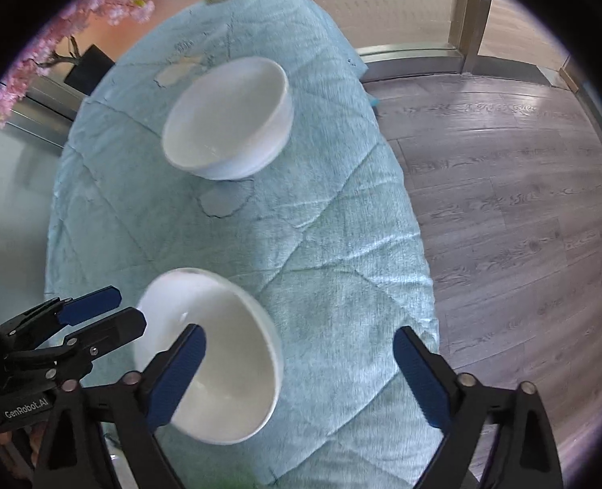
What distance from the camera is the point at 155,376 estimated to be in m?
0.062

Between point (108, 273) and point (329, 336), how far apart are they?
0.803 ft

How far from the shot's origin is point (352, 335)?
14.4 cm

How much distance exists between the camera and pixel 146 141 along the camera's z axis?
23.3 centimetres

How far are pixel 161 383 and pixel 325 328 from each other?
0.106m

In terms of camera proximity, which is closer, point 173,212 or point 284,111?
point 284,111

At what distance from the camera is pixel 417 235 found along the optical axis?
0.146 metres

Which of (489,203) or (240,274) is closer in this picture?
(240,274)

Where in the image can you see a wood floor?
(517, 199)

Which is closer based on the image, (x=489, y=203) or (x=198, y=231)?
(x=198, y=231)

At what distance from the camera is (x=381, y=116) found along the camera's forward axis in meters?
0.660

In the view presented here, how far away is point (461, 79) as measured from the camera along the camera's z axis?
61.3cm

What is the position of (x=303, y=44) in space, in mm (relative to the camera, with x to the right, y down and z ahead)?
(3, -214, 199)

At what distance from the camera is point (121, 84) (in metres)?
0.307

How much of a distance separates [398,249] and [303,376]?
10.2 centimetres

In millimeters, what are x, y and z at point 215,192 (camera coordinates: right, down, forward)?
(-69, -43, 189)

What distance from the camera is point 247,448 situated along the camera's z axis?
0.145 metres

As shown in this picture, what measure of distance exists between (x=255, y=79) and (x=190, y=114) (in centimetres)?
5.6
